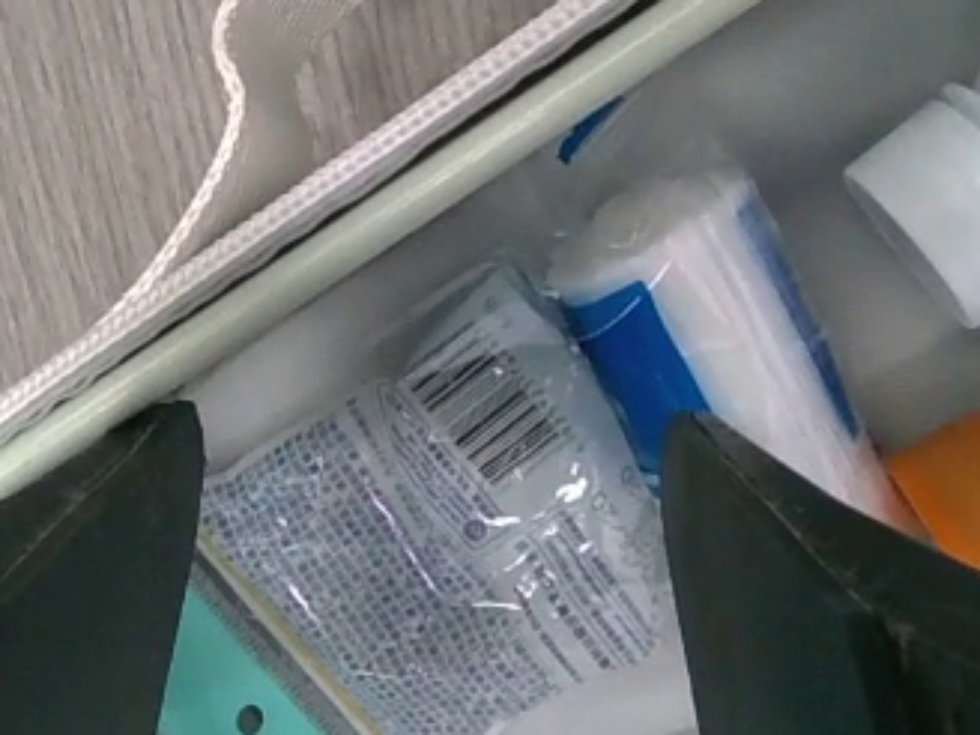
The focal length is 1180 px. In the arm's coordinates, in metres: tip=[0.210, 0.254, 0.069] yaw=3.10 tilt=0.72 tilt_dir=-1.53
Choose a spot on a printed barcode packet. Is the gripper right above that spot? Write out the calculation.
Printed barcode packet: pixel (449, 536)
Spot straight below the gripper: (446, 374)
Offset right in the image ≈ 0.000 m
Offset up in the image ≈ -0.027 m
Image right, in the arm's axes = (cos(yaw), sin(yaw)) = (cos(3.10), sin(3.10)) = (-0.999, 0.042)
Image up, in the arm's axes = (-sin(yaw), cos(yaw)) = (-0.042, -0.999)
Move = offset right × image right + offset up × image up = 0.000 × (-0.999, 0.042) + (-0.027) × (-0.042, -0.999) = (0.001, 0.027) m
Goal = tip + move = (0.210, 0.254) + (0.001, 0.027) = (0.211, 0.281) m
Length of the move = √(0.001² + 0.027²) = 0.027 m
Lined up (within 0.02 m)? 0.027 ≥ 0.02, so no
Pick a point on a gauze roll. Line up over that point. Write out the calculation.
Gauze roll: pixel (682, 297)
Spot straight below the gripper: (446, 374)
Offset right in the image ≈ 0.033 m
Offset up in the image ≈ 0.015 m
Image right, in the arm's axes = (cos(yaw), sin(yaw)) = (cos(3.10), sin(3.10)) = (-0.999, 0.042)
Image up, in the arm's axes = (-sin(yaw), cos(yaw)) = (-0.042, -0.999)
Move = offset right × image right + offset up × image up = 0.033 × (-0.999, 0.042) + 0.015 × (-0.042, -0.999) = (-0.034, -0.014) m
Goal = tip + move = (0.210, 0.254) + (-0.034, -0.014) = (0.176, 0.240) m
Length of the move = √((-0.034)² + (-0.014)²) = 0.037 m
Lined up before the move (within 0.02 m)? 0.037 ≥ 0.02, so no
